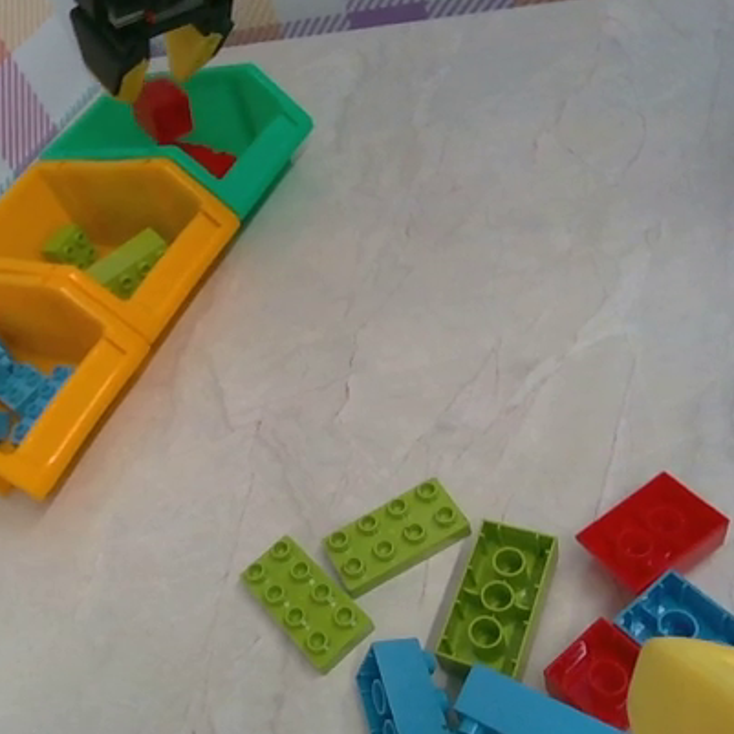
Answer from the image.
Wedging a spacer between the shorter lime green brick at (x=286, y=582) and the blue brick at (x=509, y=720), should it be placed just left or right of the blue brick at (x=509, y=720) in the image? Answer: left
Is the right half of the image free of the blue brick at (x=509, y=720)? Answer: no
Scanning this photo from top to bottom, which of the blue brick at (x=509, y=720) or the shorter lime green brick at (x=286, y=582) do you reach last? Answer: the blue brick
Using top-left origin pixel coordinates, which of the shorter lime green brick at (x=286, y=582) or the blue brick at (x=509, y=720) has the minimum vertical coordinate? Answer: the shorter lime green brick
